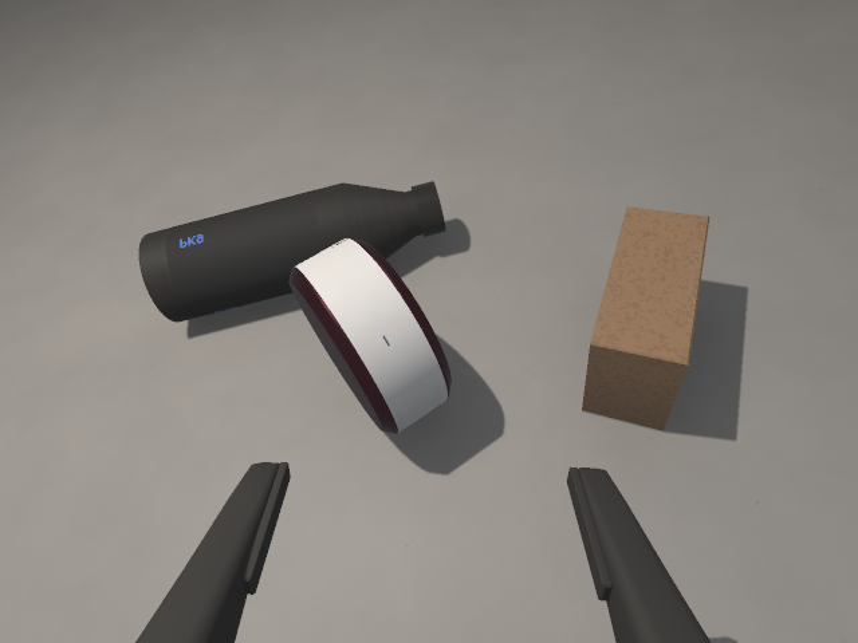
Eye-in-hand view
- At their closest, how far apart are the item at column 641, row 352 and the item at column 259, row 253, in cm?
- 9.5 centimeters.
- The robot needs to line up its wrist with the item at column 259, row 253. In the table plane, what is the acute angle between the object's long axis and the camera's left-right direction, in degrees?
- 11 deg.
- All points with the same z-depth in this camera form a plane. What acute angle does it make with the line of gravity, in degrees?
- 51 deg.
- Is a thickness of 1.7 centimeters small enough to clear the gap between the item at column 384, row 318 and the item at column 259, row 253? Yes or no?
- Yes.
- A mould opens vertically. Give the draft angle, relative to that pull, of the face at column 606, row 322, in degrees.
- 89 deg.
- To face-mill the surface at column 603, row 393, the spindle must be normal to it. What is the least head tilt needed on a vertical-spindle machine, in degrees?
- 90 deg.
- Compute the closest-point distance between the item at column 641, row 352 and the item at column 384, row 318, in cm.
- 5.5 centimeters.
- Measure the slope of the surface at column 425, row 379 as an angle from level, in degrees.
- 77 deg.
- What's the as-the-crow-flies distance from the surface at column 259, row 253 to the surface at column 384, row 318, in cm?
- 11.8 centimeters.
